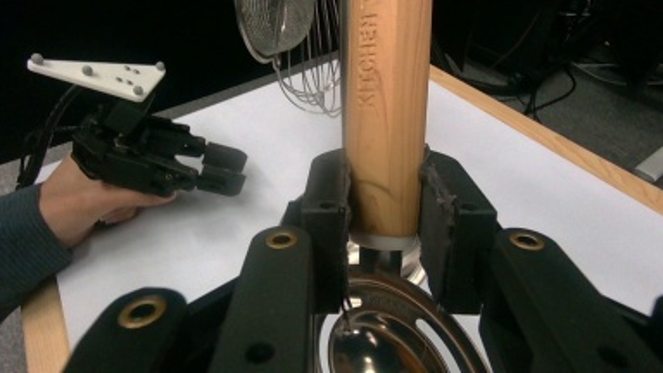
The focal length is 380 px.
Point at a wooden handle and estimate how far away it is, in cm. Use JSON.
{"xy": [389, 11], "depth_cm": 9.0}
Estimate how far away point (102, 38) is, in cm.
117.4
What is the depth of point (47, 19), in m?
1.068
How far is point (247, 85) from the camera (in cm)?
154.9
